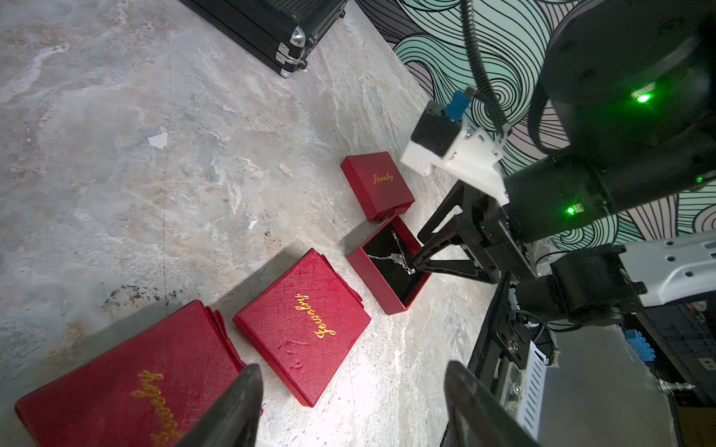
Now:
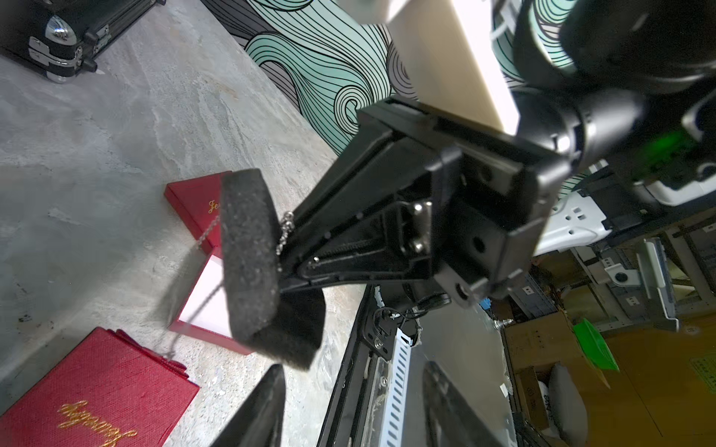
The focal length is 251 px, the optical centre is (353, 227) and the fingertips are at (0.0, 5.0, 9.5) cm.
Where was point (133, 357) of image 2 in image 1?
[332, 277]
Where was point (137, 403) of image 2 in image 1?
[335, 312]
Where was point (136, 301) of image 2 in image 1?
[323, 241]
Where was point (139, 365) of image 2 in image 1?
[335, 284]
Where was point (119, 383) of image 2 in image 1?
[325, 292]
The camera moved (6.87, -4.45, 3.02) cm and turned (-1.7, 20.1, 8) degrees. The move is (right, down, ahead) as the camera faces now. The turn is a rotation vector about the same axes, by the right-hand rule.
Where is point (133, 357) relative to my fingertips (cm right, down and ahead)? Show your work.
Same point in image 1: (332, 277)
Lens distortion: small
With the camera's turn undone = (332, 277) rotated by (1.7, -20.1, -8) degrees = (245, 283)
Disparity in x = 245 - 133 = 112 px
Pixels from centre = 245 - 353 = -108 px
Depth = (focal length · move right - pixels from centre · move ahead) / disparity = (251 · 6.87 - (-108) · 3.02) / 112 = (1724.37 - (-326.16)) / 112 = 2050.53 / 112 = 18.3 cm
Right of the camera ≈ -16.1 cm
Down from the camera ≈ 8.8 cm
Offset = (right, down, depth) - fingertips = (-16.1, 8.8, 18.3) - (0.0, 5.0, 9.5) = (-16.1, 3.8, 8.8) cm
If I closed now, would that point be between the fingertips? no
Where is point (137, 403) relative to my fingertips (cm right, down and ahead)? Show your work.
Same point in image 1: (335, 312)
Lens distortion: small
With the camera's turn undone = (335, 312) rotated by (1.7, -20.1, -8) degrees = (254, 319)
Disparity in x = 254 - 137 = 117 px
Pixels from centre = 254 - 353 = -99 px
Depth = (focal length · move right - pixels from centre · move ahead) / disparity = (251 · 6.87 - (-99) · 3.02) / 117 = (1724.37 - (-298.98)) / 117 = 2023.35 / 117 = 17.3 cm
Right of the camera ≈ -14.9 cm
Down from the camera ≈ 11.3 cm
Offset = (right, down, depth) - fingertips = (-14.9, 11.3, 17.3) - (0.0, 5.0, 9.5) = (-14.9, 6.3, 7.8) cm
If I closed now, would that point be between the fingertips? no
